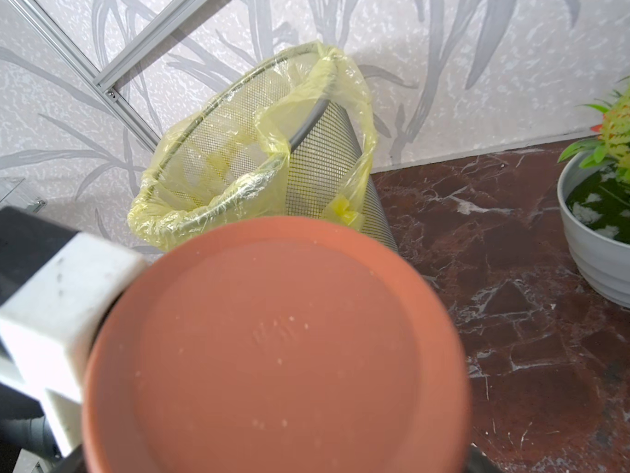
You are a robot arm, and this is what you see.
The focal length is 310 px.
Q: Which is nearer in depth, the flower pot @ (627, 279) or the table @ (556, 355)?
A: It looks like the flower pot is nearer.
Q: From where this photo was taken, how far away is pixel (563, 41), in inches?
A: About 17.1 in from the camera.
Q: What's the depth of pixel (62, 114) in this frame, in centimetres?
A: Somewhere near 65.4 cm.
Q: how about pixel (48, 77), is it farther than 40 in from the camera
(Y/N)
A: N
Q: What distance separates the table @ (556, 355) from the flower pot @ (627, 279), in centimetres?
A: It's about 9.2 cm.
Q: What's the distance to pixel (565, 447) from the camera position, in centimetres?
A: Approximately 29.6 cm.
